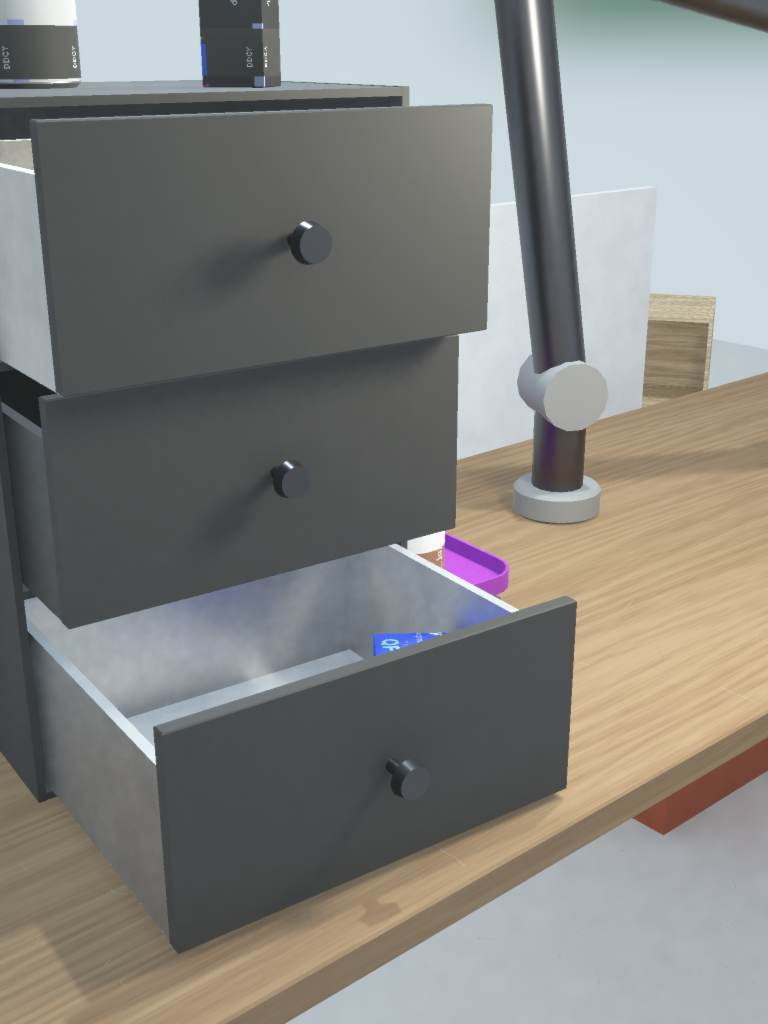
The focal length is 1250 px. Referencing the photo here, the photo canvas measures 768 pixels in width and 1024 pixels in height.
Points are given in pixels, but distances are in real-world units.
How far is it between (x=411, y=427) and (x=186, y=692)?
32.1 cm

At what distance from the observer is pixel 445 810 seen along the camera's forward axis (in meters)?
0.89

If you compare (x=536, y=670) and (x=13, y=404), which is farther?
(x=13, y=404)

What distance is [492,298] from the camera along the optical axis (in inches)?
84.06

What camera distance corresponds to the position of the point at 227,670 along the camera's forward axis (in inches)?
43.35

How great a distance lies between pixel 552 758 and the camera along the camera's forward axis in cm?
93.7

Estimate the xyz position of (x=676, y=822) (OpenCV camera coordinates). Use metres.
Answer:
(0.539, 0.572, 2.294)

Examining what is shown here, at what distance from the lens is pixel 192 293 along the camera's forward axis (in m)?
0.78

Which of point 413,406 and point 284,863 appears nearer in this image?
point 284,863

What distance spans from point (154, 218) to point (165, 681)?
0.45m

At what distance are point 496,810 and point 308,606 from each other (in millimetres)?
295

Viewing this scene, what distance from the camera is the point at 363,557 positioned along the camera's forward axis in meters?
1.12

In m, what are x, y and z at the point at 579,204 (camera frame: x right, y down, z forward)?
(0.348, -0.547, 2.215)

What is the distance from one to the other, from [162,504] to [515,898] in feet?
4.85

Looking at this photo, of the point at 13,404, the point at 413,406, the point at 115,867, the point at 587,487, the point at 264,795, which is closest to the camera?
the point at 264,795

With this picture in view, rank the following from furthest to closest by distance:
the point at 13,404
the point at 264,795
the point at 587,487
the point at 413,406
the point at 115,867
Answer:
the point at 587,487 > the point at 13,404 > the point at 413,406 > the point at 115,867 > the point at 264,795

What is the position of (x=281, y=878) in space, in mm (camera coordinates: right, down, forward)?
(-67, 240, 815)

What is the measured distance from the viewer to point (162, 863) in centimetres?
77.9

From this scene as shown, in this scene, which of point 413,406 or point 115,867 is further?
point 413,406

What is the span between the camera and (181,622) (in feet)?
3.48

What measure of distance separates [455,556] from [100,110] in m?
0.60

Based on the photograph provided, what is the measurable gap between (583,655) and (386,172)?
0.54 m

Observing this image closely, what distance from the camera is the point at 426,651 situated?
830 mm
